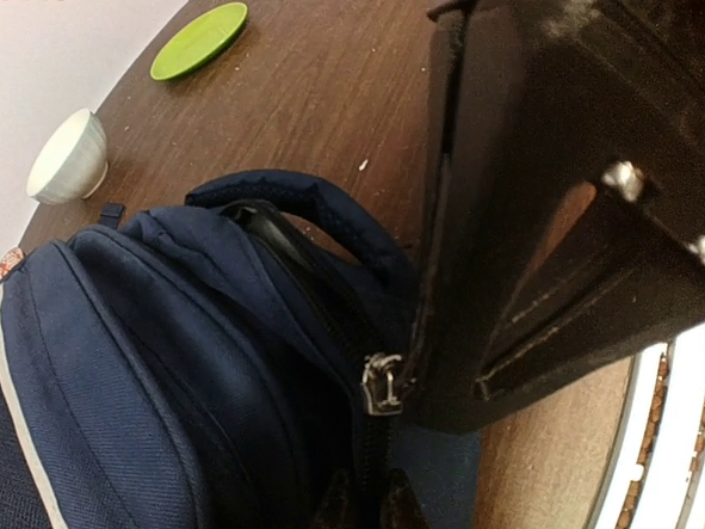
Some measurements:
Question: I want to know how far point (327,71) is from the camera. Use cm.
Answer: 32.8 cm

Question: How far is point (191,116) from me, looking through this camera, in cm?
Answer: 38.2 cm

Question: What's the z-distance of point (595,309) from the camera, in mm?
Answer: 66 mm

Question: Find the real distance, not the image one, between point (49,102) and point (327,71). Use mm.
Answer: 483 mm

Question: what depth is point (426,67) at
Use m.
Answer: 0.288 m

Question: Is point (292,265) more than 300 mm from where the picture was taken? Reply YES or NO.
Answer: NO

